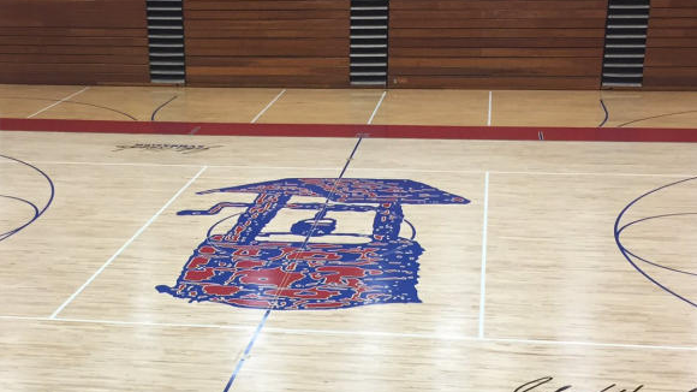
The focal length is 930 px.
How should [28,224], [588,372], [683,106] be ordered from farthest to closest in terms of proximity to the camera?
[683,106]
[28,224]
[588,372]

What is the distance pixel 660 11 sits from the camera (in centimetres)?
1626

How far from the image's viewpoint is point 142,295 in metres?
7.89

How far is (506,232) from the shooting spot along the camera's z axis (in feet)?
31.1

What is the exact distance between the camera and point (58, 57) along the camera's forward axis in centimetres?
1749

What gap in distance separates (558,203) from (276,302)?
13.0 ft

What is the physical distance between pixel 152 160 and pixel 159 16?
5.74m

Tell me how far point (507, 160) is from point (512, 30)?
512 cm

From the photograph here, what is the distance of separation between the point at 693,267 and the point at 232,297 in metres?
4.13

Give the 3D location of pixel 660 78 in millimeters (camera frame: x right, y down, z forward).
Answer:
(5373, -2020, 16475)

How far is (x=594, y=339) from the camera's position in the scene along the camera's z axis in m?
7.10

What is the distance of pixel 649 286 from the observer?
26.6 ft

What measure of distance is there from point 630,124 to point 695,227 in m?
4.77

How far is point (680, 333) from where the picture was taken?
7.22m

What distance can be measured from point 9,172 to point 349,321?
243 inches

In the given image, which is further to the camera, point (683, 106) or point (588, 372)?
point (683, 106)

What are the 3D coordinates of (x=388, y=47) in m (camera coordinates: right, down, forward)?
(0.72, -2.67, 16.91)

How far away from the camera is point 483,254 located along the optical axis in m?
8.90

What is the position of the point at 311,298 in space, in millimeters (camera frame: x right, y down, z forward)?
(-309, 867, 7863)

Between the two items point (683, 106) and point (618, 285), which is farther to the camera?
point (683, 106)

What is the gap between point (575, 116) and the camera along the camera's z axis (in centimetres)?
1462

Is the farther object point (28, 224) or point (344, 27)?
point (344, 27)

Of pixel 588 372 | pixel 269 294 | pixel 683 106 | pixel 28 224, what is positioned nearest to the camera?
pixel 588 372
